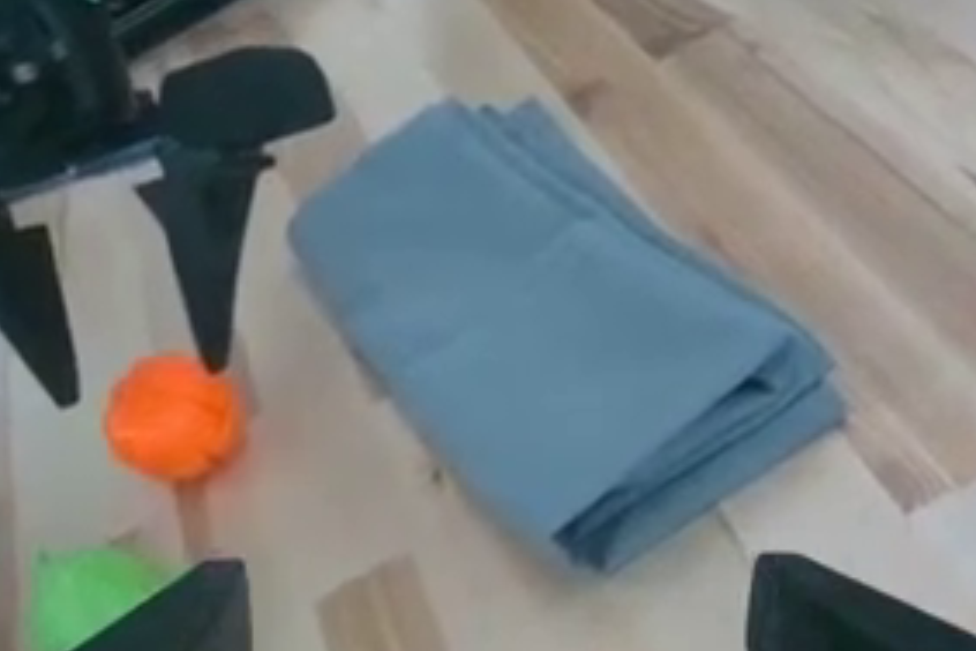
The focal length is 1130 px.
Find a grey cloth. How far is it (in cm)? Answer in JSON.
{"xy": [603, 379], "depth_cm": 36.3}
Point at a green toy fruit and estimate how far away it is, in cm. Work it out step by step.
Location: (95, 586)
Opposite edges: (29, 623), (131, 551)
Apparent size = √((131 − 29)² + (623 − 551)²) = 125 px
Actual size ≈ 4.1 cm
Distance from the camera = focal length × actual size / apparent size = 1130 × 4.1 / 125 = 37.1 cm
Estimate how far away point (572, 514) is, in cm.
33.2
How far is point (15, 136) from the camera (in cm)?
36.7
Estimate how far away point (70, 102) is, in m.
0.367
